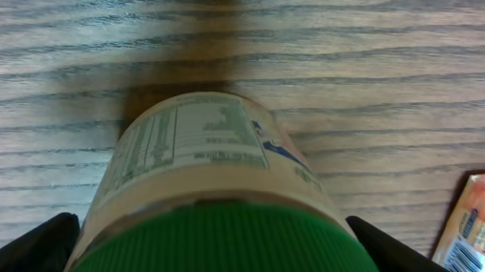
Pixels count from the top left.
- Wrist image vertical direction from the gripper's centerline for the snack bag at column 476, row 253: Down.
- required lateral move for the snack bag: Right.
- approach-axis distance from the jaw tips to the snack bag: 20 mm.
